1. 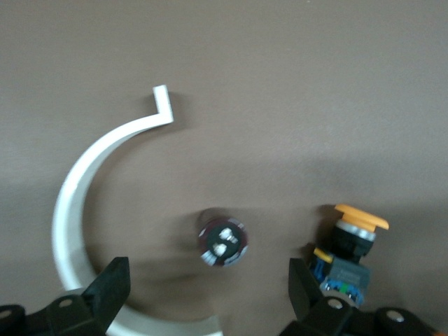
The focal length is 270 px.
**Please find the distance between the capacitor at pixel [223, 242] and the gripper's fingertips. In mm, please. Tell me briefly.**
23 millimeters away.

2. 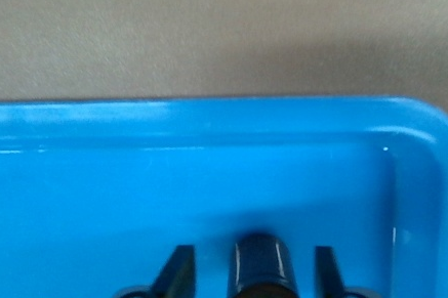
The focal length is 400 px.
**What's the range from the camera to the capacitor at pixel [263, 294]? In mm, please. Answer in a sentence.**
That's 146 millimeters.

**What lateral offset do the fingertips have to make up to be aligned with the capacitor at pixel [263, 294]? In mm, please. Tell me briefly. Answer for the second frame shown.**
5 millimeters right.

